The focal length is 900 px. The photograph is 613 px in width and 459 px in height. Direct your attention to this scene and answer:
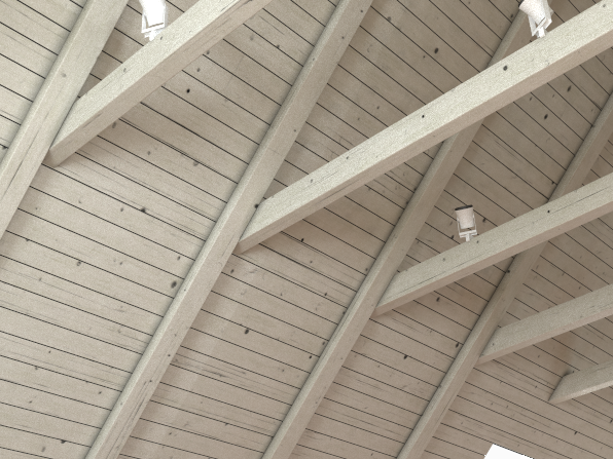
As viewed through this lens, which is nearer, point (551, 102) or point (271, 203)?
point (271, 203)

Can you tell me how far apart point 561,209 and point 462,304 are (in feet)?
2.45

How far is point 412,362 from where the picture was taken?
3.18 meters

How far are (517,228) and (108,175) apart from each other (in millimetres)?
1173

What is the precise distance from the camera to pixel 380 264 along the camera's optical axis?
2.89 meters

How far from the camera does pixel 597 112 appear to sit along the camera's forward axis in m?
3.25

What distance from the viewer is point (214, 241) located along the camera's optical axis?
2514 mm

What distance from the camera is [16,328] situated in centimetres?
233

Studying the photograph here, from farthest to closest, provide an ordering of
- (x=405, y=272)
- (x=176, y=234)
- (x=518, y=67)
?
1. (x=405, y=272)
2. (x=176, y=234)
3. (x=518, y=67)

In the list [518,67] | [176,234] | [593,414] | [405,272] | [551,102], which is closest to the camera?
[518,67]

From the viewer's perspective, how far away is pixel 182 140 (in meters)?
2.41

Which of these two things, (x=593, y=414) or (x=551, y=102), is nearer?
(x=551, y=102)

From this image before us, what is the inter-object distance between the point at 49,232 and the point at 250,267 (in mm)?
609

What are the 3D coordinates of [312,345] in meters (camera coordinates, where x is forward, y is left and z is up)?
(2.89, -0.02, -0.37)

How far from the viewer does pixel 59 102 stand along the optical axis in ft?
7.08

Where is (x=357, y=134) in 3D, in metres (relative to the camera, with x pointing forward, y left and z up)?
(2.71, -0.15, 0.28)

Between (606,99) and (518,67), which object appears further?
(606,99)

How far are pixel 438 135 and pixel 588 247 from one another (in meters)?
1.56

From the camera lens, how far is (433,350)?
3.22 m

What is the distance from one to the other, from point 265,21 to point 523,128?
42.7 inches

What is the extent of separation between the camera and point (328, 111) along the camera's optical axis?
263cm

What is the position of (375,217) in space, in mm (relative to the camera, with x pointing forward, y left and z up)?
(2854, -219, 37)

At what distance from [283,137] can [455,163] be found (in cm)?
66
